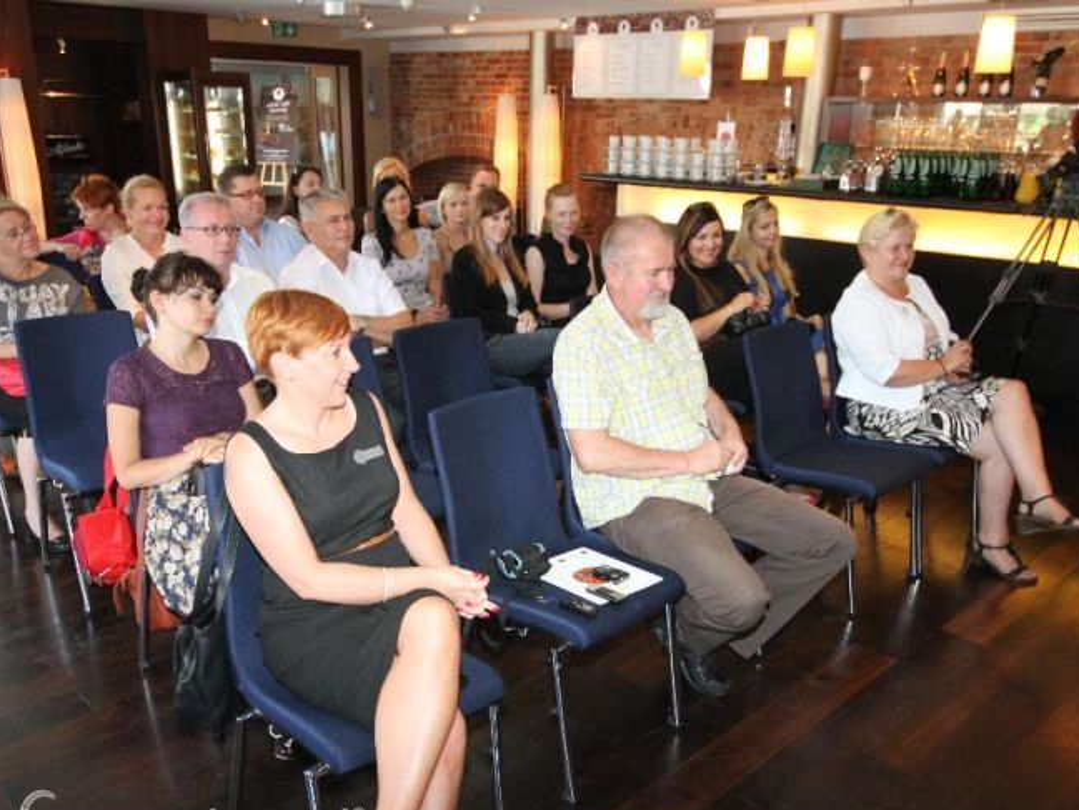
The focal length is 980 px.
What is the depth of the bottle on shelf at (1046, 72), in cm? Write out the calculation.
Edge pixels: (1058, 46), (1034, 98)
Actual size ≈ 38.0 cm
Apparent size = √((1058 − 1034)² + (98 − 46)²) = 57 px
Distance from the camera = focal length × actual size / apparent size = 980 × 38.0 / 57 = 653.3 cm
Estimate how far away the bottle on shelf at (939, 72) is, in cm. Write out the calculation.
Edge pixels: (943, 52), (938, 97)
Actual size ≈ 32.3 cm
Apparent size = √((943 − 938)² + (97 − 52)²) = 45 px
Distance from the camera = focal length × actual size / apparent size = 980 × 32.3 / 45 = 703.4 cm
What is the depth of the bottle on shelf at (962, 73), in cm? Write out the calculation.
Edge pixels: (964, 53), (959, 97)
Actual size ≈ 31.1 cm
Apparent size = √((964 − 959)² + (97 − 53)²) = 44 px
Distance from the camera = focal length × actual size / apparent size = 980 × 31.1 / 44 = 692.7 cm
